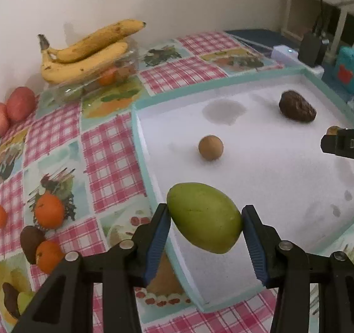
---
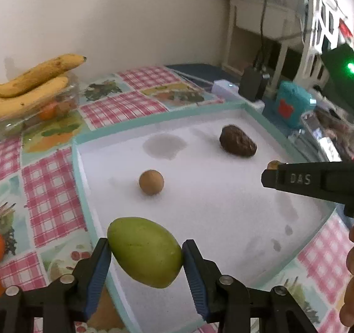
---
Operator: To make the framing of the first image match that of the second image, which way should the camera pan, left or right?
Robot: Right
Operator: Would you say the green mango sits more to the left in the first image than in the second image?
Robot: No
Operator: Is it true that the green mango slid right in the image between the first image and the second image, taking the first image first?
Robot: No
